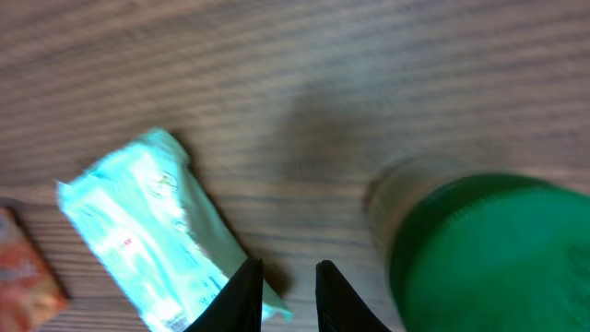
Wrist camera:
In a Ken Burns effect going from the teal packet at pixel 135,206 to the green lid, does the view drift left or right? Answer in JSON.
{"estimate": "right"}
If the green lid were moved across to the opposite side of the gripper, which way would it go in the image, right or left? Answer in JSON.
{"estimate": "left"}
Would turning the camera right reduce the error in centring the teal packet at pixel 135,206? Answer in JSON.
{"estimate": "no"}
A time-of-flight sensor at the camera times light round trips. Which gives the shorter round trip: the teal packet at pixel 135,206 or the green lid? Answer in JSON.
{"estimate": "the green lid"}
